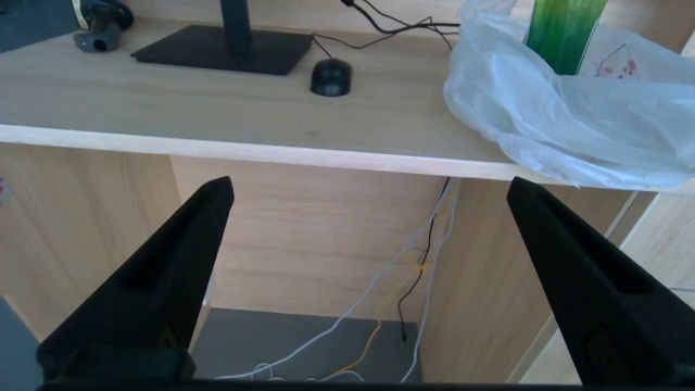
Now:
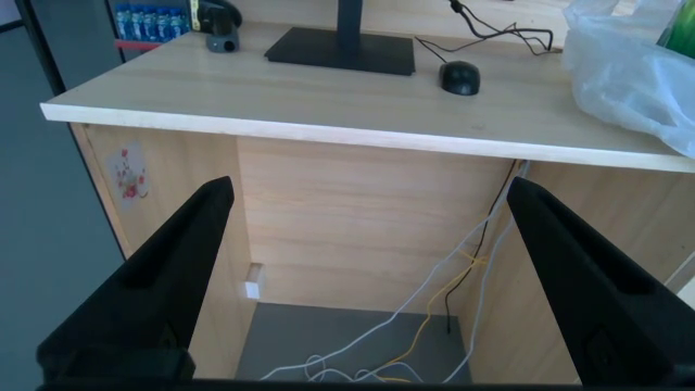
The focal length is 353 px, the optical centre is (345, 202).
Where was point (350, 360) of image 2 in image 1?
[296, 368]
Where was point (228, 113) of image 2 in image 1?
[40, 120]
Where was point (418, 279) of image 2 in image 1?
[369, 285]
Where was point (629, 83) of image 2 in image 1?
[476, 83]
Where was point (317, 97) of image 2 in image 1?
[157, 101]
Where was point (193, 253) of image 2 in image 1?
on the gripper
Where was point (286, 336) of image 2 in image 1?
[234, 341]
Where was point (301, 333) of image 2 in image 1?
[250, 339]
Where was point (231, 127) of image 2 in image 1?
[43, 135]
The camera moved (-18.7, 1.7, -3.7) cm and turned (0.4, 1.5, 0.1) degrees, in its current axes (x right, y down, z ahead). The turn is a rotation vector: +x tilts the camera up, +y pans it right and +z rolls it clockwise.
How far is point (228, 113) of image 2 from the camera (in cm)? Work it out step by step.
In image 1: (40, 120)
Lens distortion: small
With the camera's turn undone = (40, 120) rotated by (-0.4, -1.5, -0.1) degrees = (24, 121)
Disparity in x = 24 - 228 = -204 px
Pixels from centre = 24 - 345 = -321 px
Depth = (focal length × move right - pixels from centre × move ahead) / disparity = (353 × (-18.7) - (-321) × (-3.7)) / (-204) = (-6601.1 - 1187.7) / (-204) = -7788.8 / (-204) = 38.2 cm
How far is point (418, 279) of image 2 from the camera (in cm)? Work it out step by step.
In image 1: (369, 285)
Lens distortion: small
With the camera's turn undone = (369, 285) rotated by (-0.4, -1.5, -0.1) degrees = (360, 287)
Disparity in x = 360 - 418 = -58 px
Pixels from centre = 360 - 345 = 15 px
Depth = (focal length × move right - pixels from centre × move ahead) / disparity = (353 × (-18.7) - 15 × (-3.7)) / (-58) = (-6601.1 - (-55.5)) / (-58) = -6545.6 / (-58) = 112.9 cm
